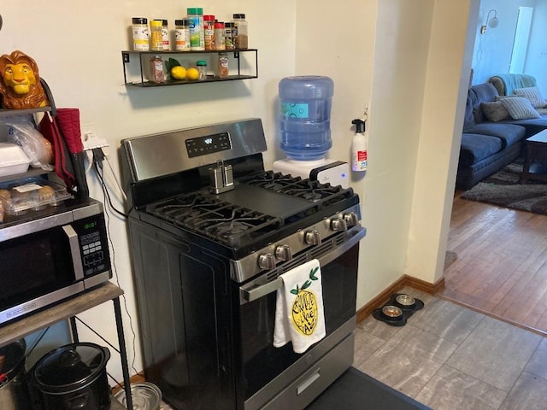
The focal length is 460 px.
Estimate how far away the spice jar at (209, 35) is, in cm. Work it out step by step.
Edge pixels: (209, 14), (209, 50)
Real size: about 14.1 cm
Size in pixels = 50 - 14 = 36 px
Depth = focal length * real size / size in pixels = 460 * 14.1 / 36 = 180.2 cm
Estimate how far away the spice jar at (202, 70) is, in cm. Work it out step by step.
Edge pixels: (201, 60), (201, 79)
Real size: about 8.1 cm
Size in pixels = 79 - 60 = 19 px
Depth = focal length * real size / size in pixels = 460 * 8.1 / 19 = 196.1 cm
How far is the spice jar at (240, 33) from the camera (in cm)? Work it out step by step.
Edge pixels: (239, 13), (243, 49)
Real size: about 15.1 cm
Size in pixels = sqrt((243 - 239)^2 + (49 - 13)^2) = 36 px
Depth = focal length * real size / size in pixels = 460 * 15.1 / 36 = 192.9 cm
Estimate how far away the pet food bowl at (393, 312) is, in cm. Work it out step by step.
Edge pixels: (382, 311), (402, 311)
Real size: about 11.2 cm
Size in pixels = 402 - 382 = 20 px
Depth = focal length * real size / size in pixels = 460 * 11.2 / 20 = 257.6 cm
